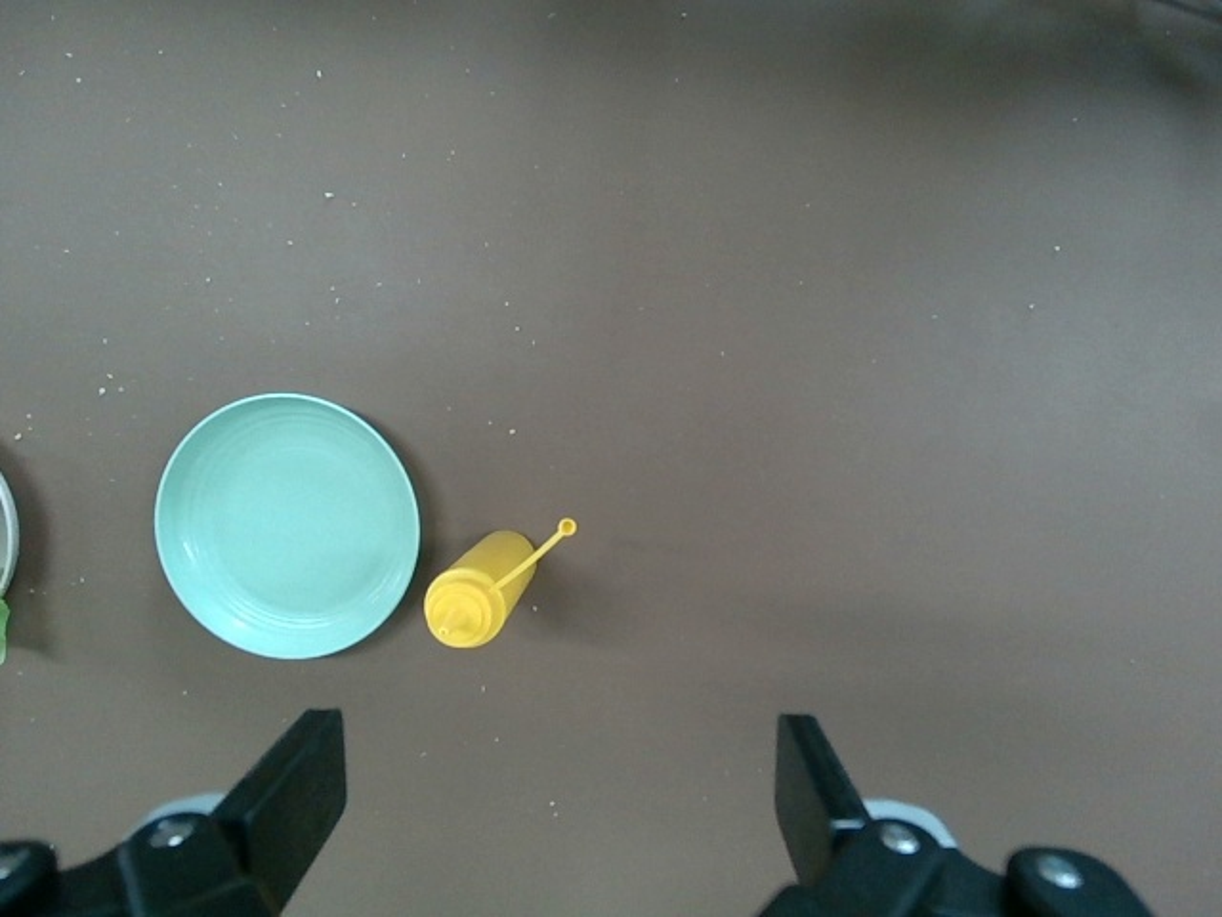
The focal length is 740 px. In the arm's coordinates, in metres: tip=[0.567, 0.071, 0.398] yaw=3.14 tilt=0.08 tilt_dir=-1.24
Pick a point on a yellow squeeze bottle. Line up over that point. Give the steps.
Yellow squeeze bottle: at (480, 595)
Where the gripper would land: (610, 517)
Offset right in the picture ≈ -0.070 m
Offset up in the picture ≈ -0.025 m
Picture right, in the arm's axes = (cos(yaw), sin(yaw)) = (cos(3.14), sin(3.14)) = (-1.000, 0.002)
Picture up, in the arm's axes = (-sin(yaw), cos(yaw)) = (-0.002, -1.000)
Move = offset right × picture right + offset up × picture up = -0.070 × (-1.000, 0.002) + (-0.025) × (-0.002, -1.000) = (0.070, 0.025) m
Target = tip + move = (0.567, 0.071) + (0.070, 0.025) = (0.637, 0.096) m
Length of the move = √(0.070² + 0.025²) = 0.074 m
Already lined up (within 0.02 m)? 0.074 ≥ 0.02, so no
